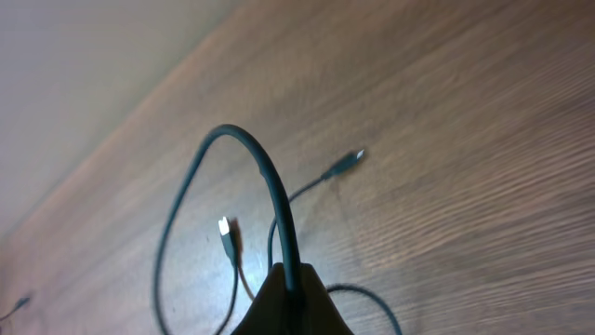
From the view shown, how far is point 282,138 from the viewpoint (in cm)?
31.1

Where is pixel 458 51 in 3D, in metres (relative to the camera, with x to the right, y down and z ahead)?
(0.127, -0.089, 0.231)

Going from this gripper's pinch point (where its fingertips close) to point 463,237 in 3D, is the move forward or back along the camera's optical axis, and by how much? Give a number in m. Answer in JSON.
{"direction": "forward", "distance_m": 0.105}

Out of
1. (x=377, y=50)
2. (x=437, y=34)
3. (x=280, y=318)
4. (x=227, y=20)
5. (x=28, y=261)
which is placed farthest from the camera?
(x=28, y=261)

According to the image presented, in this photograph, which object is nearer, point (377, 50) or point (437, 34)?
point (437, 34)

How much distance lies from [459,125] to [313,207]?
134 millimetres

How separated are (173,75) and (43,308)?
18.68 inches

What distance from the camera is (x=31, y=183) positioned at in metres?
0.60

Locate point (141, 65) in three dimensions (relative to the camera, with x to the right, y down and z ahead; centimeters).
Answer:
(-23.4, -15.5, 45.8)

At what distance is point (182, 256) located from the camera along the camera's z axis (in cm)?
35.3

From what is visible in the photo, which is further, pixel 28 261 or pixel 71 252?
pixel 28 261

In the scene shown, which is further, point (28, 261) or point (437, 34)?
point (28, 261)

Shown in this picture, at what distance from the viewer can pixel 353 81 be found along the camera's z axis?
279 millimetres

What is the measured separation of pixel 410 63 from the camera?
0.822ft

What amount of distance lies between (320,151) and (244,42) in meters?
0.20

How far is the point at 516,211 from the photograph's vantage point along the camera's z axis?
0.615ft

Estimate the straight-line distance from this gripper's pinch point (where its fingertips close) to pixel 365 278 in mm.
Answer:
154

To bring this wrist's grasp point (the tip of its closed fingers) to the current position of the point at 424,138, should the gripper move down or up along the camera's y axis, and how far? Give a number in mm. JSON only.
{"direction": "up", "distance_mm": 57}

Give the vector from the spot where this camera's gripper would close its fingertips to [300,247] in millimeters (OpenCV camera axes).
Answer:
(6, 37, 173)

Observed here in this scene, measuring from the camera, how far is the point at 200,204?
1.176ft

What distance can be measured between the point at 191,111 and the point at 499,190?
14.32 inches

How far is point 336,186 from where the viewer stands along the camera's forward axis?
26.3cm

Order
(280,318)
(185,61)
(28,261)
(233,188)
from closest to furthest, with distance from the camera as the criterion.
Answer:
1. (280,318)
2. (233,188)
3. (185,61)
4. (28,261)

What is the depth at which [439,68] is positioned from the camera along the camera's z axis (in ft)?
0.78

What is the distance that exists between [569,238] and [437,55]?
0.503ft

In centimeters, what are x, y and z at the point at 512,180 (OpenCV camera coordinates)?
(14.1, 0.9, 19.2)

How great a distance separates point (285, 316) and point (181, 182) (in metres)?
0.35
